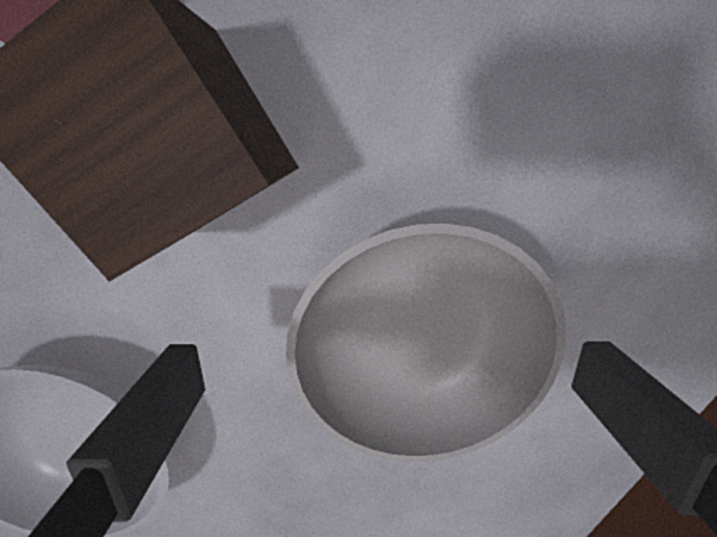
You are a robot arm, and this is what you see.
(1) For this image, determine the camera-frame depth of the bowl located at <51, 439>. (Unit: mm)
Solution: 155
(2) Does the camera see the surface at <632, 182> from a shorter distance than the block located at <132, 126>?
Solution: no
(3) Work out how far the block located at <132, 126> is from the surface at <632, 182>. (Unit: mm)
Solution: 153
